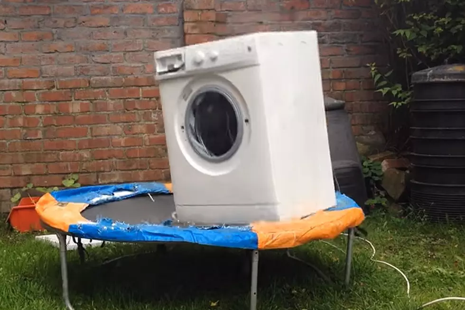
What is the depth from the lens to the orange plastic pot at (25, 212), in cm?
352.7
